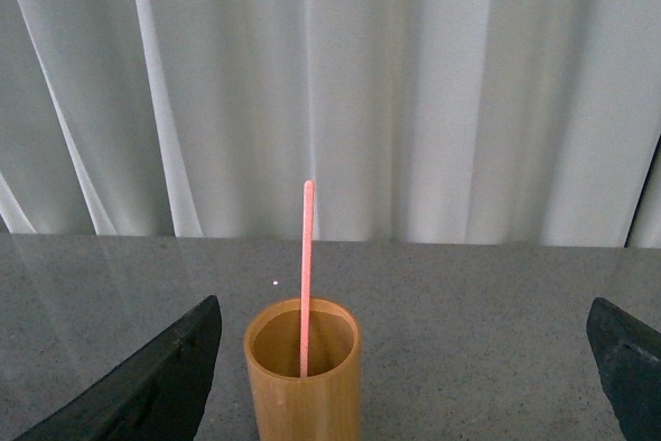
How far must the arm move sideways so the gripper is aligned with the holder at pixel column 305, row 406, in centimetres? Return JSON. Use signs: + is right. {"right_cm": -4.3}
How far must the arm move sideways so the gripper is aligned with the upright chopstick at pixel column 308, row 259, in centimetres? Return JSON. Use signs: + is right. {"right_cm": -4.7}
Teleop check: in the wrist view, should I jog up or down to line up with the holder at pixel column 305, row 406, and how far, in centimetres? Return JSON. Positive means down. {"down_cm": 18.7}
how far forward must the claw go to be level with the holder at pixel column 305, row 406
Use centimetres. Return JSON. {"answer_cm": 11.1}
